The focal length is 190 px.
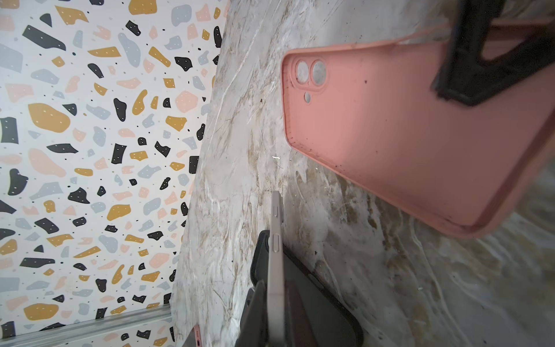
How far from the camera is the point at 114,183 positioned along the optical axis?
54.0 centimetres

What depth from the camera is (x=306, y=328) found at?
64mm

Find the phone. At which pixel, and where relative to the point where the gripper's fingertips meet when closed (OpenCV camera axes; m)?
[275, 240], offset (0.002, -0.019, 0.022)

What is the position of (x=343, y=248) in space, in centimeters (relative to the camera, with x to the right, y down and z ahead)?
(6.1, 5.3, 17.0)

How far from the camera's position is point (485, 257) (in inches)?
4.05

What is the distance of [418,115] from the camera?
3.84 inches

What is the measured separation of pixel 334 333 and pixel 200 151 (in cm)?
55.0

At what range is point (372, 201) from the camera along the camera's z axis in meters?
0.154

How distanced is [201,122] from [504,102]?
0.627m

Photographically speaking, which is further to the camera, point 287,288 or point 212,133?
point 212,133

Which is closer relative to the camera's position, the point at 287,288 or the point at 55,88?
the point at 287,288

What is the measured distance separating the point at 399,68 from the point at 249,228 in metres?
0.262

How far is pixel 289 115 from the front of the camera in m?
0.178

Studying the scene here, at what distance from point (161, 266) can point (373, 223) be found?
749 millimetres

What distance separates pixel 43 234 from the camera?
496mm

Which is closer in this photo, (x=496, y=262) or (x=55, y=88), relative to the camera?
(x=496, y=262)

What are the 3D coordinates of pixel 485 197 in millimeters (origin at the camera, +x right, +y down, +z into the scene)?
(90, 6, 82)

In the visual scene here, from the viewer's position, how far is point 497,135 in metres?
0.079
